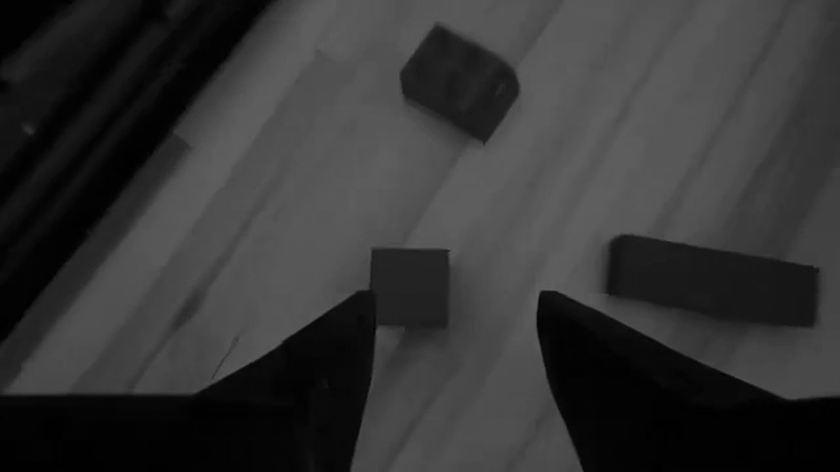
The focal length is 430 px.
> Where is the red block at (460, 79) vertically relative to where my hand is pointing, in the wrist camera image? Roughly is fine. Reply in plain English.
6cm up.
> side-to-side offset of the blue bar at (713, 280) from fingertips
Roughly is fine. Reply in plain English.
10cm right or so.
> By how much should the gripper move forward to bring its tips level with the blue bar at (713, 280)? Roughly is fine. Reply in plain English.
Roughly 5cm.
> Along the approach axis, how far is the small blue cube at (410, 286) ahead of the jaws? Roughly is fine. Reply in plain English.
4cm more.
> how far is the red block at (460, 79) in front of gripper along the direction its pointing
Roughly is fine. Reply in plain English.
I'd say 10cm.
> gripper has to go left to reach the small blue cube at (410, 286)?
Yes
